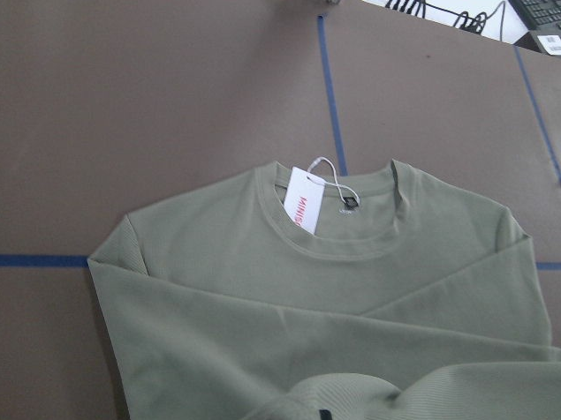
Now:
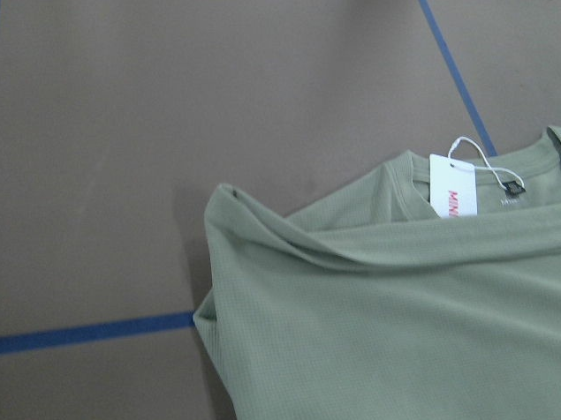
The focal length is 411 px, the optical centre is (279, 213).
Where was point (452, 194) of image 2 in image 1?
[302, 199]
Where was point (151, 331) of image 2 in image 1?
[52, 265]
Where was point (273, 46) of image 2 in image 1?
[189, 63]
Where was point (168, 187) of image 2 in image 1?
[83, 163]
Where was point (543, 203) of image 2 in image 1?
[370, 215]
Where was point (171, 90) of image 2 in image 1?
[99, 87]
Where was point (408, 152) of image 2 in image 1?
[276, 163]
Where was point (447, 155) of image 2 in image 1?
[307, 170]
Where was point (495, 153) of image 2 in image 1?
[346, 173]
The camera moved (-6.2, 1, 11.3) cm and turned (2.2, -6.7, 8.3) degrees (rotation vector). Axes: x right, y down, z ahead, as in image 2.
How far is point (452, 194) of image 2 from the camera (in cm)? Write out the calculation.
Match in image 1: (302, 199)
Lens distortion: small
Corrected for the turn = (302, 199) rotated by (-2.2, 6.7, -8.3) degrees = (349, 208)
Parallax in x = 349 - 452 = -103 px
Pixels from centre = 349 - 279 = 70 px
Depth = (focal length · move right - pixels from centre · move ahead) / parallax = (411 · (-6.2) - 70 · 11.3) / (-103) = (-2548.2 - 791) / (-103) = -3339.2 / (-103) = 32.4 cm
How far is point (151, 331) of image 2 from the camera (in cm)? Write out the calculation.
Match in image 1: (52, 265)
Lens distortion: small
Corrected for the turn = (52, 265) rotated by (-2.2, 6.7, -8.3) degrees = (120, 305)
Parallax in x = 120 - 151 = -31 px
Pixels from centre = 120 - 279 = -159 px
Depth = (focal length · move right - pixels from centre · move ahead) / parallax = (411 · (-6.2) - (-159) · 11.3) / (-31) = (-2548.2 - (-1796.7)) / (-31) = -751.5 / (-31) = 24.2 cm
